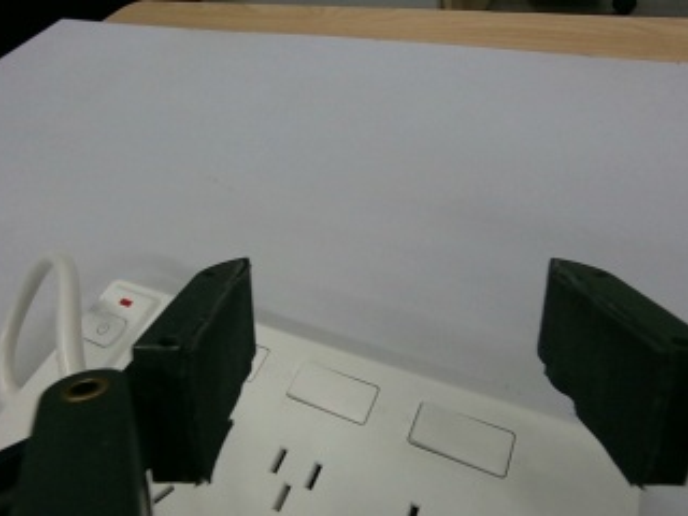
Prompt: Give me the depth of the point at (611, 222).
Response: 8.2 inches

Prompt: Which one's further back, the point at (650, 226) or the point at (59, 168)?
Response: The point at (59, 168)

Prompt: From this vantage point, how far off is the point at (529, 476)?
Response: 5.1 inches

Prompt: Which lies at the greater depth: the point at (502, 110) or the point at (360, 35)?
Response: The point at (360, 35)

